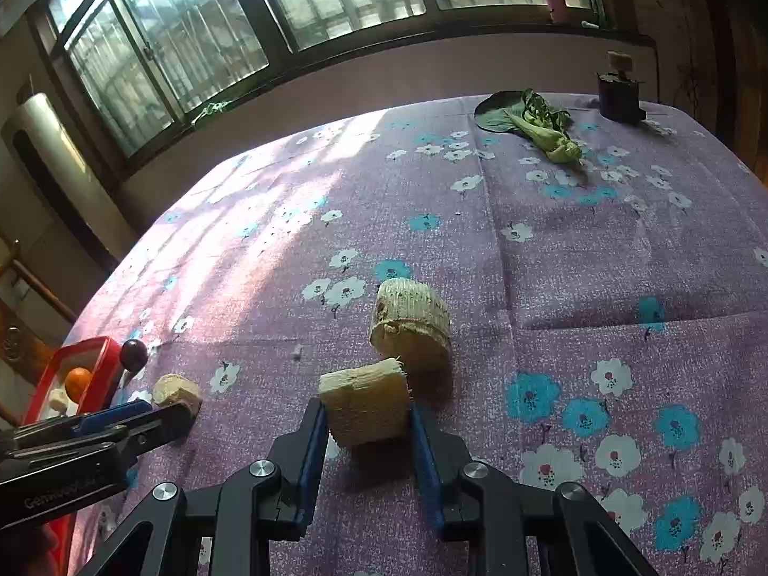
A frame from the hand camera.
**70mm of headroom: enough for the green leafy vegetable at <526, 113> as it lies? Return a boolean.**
true

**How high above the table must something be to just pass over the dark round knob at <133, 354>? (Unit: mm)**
18

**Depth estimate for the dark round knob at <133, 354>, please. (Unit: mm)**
223

